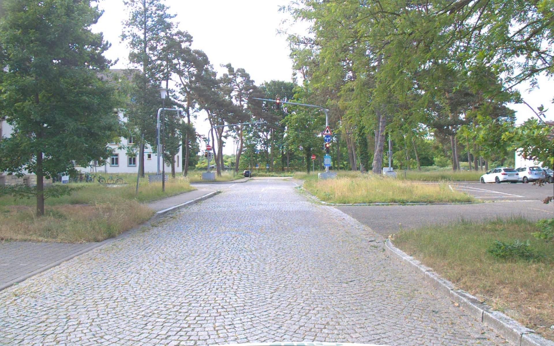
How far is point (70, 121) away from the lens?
1232 centimetres

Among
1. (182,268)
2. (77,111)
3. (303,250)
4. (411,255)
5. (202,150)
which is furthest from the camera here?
(202,150)

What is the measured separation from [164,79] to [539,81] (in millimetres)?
50124

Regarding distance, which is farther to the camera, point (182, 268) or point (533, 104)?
point (182, 268)

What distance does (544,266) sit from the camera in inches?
239

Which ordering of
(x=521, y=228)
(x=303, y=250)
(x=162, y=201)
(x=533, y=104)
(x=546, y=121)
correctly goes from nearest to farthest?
(x=546, y=121)
(x=533, y=104)
(x=303, y=250)
(x=521, y=228)
(x=162, y=201)

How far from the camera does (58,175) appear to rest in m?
13.2

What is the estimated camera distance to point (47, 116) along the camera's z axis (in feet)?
39.8

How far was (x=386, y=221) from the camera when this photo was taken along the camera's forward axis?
1331 cm

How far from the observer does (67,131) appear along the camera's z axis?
1434 centimetres

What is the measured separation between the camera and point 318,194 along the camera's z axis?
25.2 m

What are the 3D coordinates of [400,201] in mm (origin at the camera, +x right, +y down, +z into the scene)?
(5167, 1314, 20335)

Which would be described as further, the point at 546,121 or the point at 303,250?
the point at 303,250

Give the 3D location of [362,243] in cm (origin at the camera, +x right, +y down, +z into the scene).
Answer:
(172, 149, 988)

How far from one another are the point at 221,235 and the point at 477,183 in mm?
27642

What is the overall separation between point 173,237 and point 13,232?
3.68 meters

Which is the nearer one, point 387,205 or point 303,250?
point 303,250

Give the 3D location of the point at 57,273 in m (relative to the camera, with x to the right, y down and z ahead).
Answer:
(-3.60, 1.58, 7.49)

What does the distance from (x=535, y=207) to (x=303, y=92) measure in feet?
175

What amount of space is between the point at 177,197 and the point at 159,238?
13.1 m

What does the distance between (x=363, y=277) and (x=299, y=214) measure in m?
8.92

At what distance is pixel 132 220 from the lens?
1309 cm

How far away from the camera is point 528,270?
19.3ft
